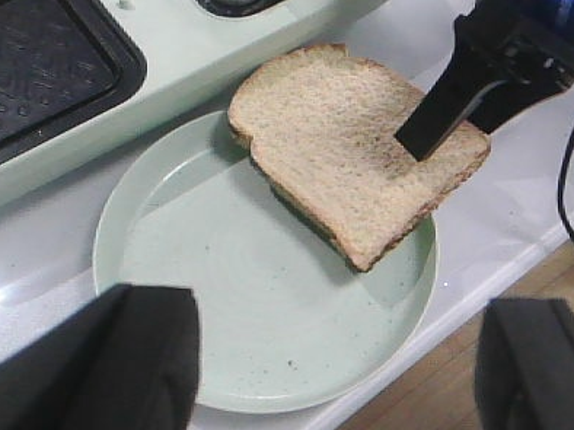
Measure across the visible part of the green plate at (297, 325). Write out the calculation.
True size ≈ 17.6 cm
Edge pixels: (106, 204), (395, 352)
Apparent size = √((395 − 106)² + (352 − 204)²) = 325 px
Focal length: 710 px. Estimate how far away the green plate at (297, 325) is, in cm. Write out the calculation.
Depth = focal length × true size ÷ apparent size = 710 × 17.6 ÷ 325 = 38.4 cm
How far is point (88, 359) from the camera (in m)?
0.091
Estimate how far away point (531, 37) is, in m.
0.323
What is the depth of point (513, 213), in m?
0.431
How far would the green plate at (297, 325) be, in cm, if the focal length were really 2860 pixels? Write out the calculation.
Depth = focal length × true size ÷ apparent size = 2860 × 17.6 ÷ 325 = 154.9 cm
